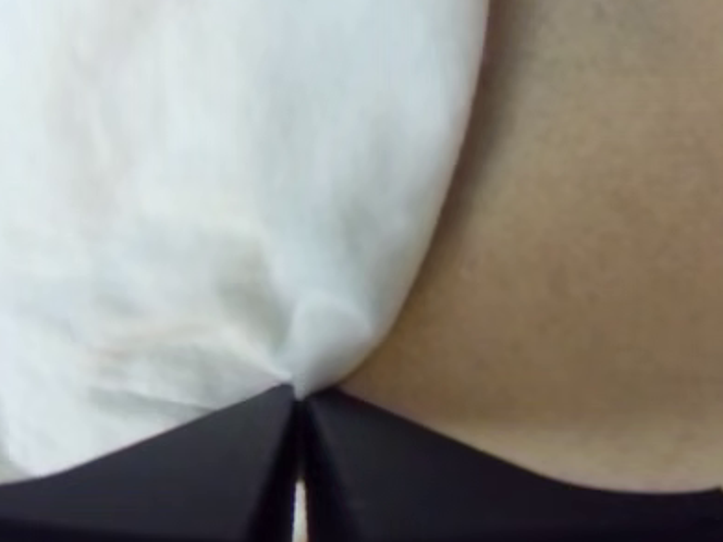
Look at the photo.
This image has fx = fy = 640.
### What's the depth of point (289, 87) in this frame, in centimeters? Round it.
9 centimeters

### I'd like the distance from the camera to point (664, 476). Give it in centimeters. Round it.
10 centimeters

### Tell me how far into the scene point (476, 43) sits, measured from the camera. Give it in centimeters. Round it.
8 centimeters

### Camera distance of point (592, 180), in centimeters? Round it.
9 centimeters

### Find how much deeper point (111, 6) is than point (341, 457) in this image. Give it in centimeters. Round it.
3 centimeters

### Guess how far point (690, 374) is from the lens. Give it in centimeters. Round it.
9 centimeters

